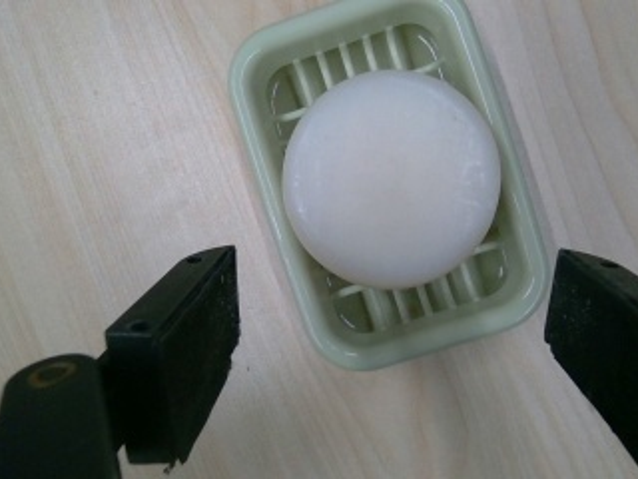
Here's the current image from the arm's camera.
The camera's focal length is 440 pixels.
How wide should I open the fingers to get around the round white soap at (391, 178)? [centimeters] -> approximately 6.4cm
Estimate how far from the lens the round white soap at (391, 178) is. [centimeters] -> approximately 12.1cm
